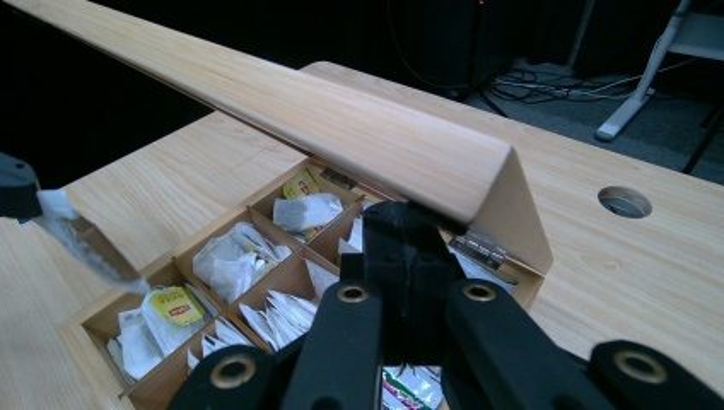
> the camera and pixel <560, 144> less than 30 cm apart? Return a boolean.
false
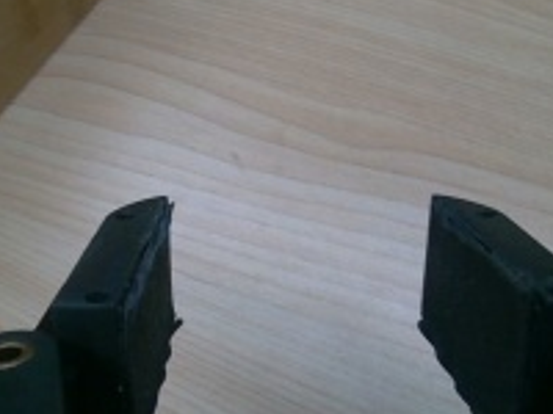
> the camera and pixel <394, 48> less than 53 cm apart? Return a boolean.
true
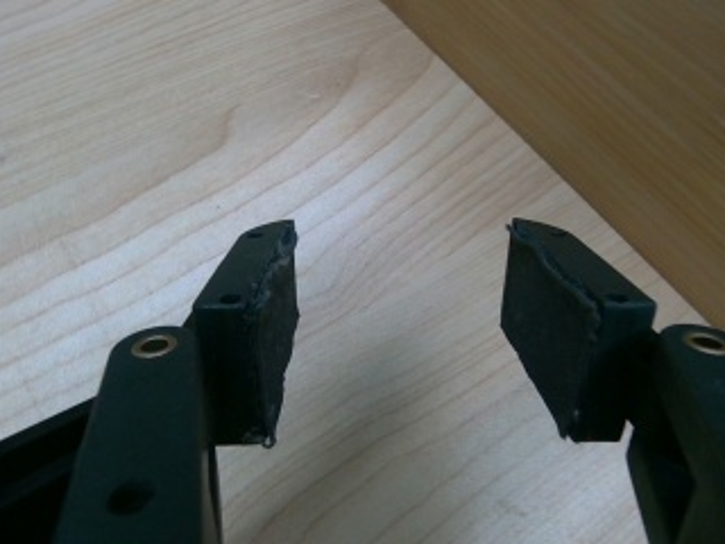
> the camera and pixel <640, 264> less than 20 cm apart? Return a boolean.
true
